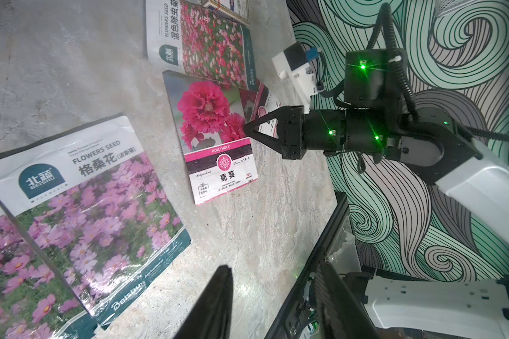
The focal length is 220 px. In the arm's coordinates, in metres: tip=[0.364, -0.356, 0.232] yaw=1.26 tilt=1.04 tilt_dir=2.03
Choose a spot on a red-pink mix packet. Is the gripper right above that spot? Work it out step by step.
Red-pink mix packet: pixel (202, 38)
Spot straight below the gripper: (115, 223)
Gap right in the image ~ 0.084 m
Gap up in the image ~ 0.243 m
Image right, in the arm's axes = (cos(yaw), sin(yaw)) = (cos(1.26), sin(1.26)) = (0.306, 0.952)
Image up, in the arm's axes = (-sin(yaw), cos(yaw)) = (-0.952, 0.306)
Move = gap right * image right + gap up * image up = 0.084 * (0.306, 0.952) + 0.243 * (-0.952, 0.306) = (-0.206, 0.154) m
Target = tip + move = (0.364, -0.356) + (-0.206, 0.154) = (0.158, -0.202) m
Distance to move = sqrt((-0.206)**2 + 0.154**2) = 0.257 m
Lined up (within 0.02 m)? 0.257 >= 0.02, so no
